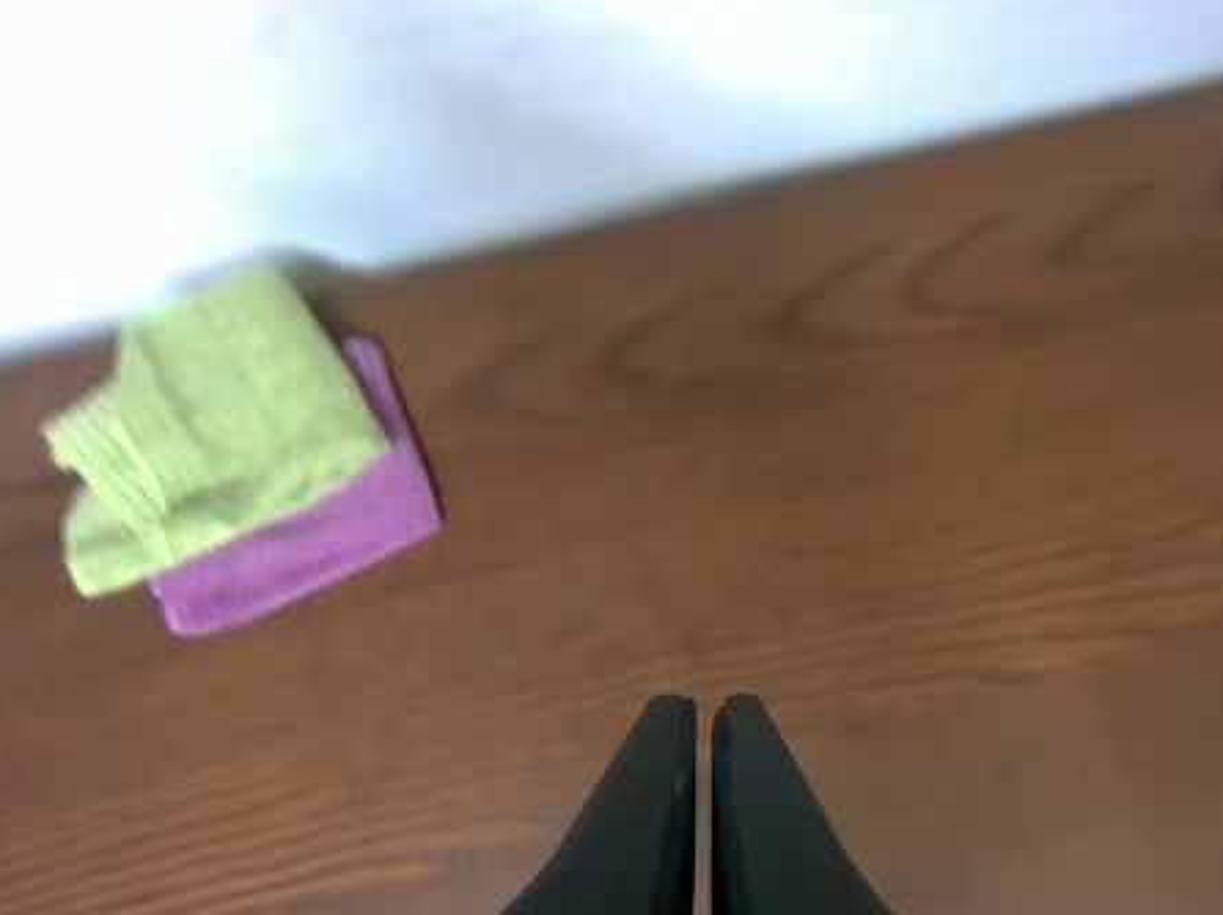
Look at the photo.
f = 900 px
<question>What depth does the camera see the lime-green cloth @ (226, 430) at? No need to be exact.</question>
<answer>That's 480 millimeters.</answer>
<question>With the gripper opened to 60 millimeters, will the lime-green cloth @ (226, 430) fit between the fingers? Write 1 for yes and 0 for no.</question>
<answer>0</answer>
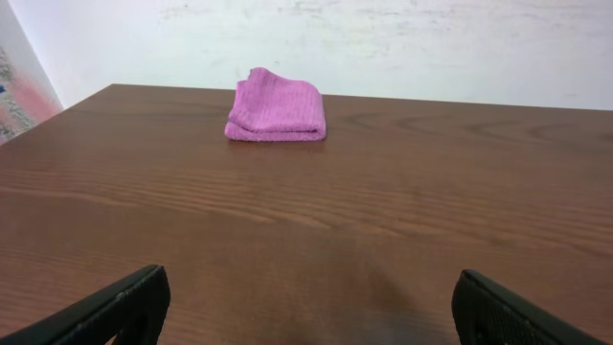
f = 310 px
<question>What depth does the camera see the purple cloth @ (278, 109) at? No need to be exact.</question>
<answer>That's 486 millimeters.</answer>
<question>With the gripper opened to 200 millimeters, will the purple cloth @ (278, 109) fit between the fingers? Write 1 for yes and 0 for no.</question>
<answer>1</answer>
